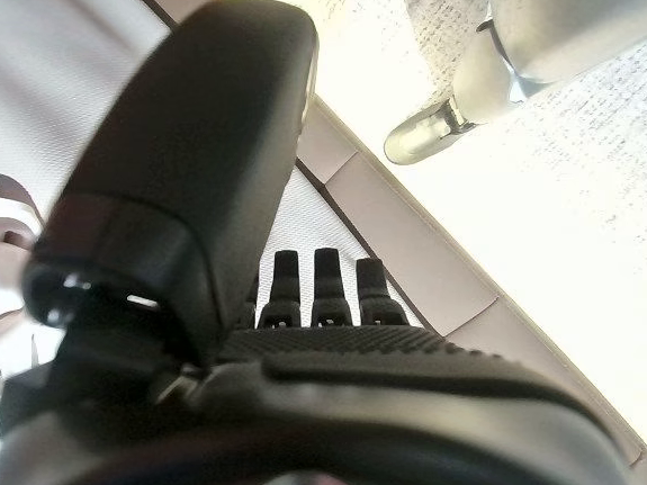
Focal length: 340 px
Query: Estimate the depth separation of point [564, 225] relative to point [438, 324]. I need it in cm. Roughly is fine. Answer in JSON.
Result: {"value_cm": 10}
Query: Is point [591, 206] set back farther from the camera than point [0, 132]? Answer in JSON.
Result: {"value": true}
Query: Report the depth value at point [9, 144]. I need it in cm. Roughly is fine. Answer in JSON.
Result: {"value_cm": 29}
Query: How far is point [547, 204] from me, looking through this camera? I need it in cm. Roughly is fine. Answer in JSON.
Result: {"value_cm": 54}
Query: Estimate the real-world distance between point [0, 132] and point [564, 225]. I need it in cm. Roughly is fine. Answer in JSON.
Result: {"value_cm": 70}
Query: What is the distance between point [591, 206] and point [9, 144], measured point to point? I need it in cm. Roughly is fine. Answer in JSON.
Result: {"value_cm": 71}
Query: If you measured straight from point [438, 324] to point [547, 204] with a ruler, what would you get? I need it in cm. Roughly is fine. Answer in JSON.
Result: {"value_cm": 26}
